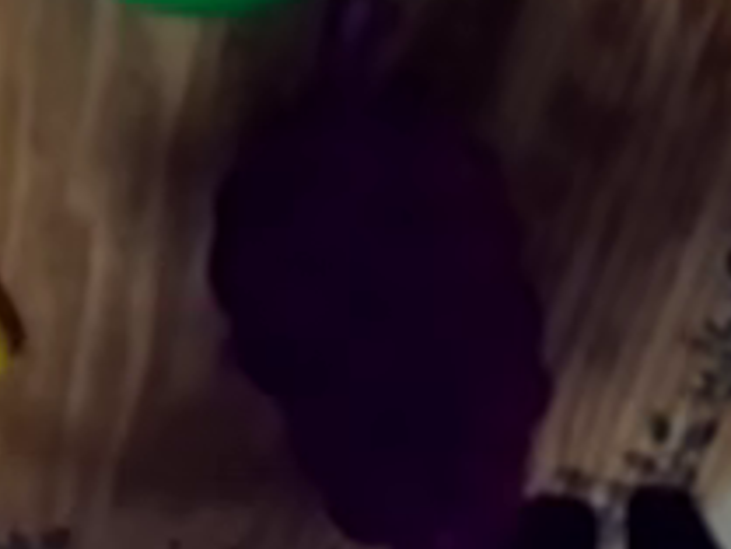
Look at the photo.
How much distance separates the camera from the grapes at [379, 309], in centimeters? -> 25.8
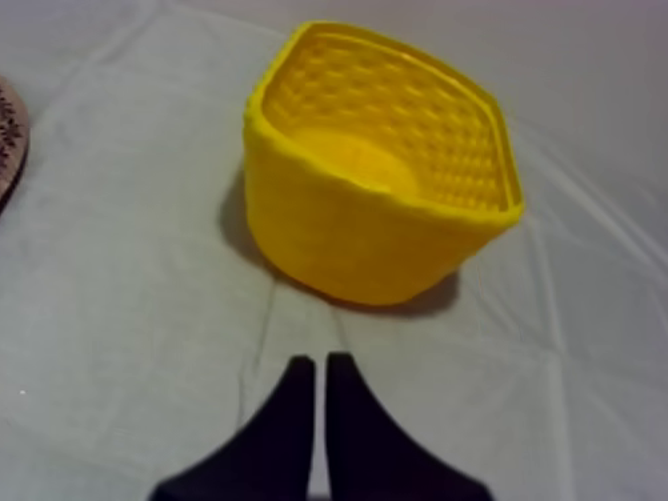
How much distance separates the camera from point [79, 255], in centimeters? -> 30.0
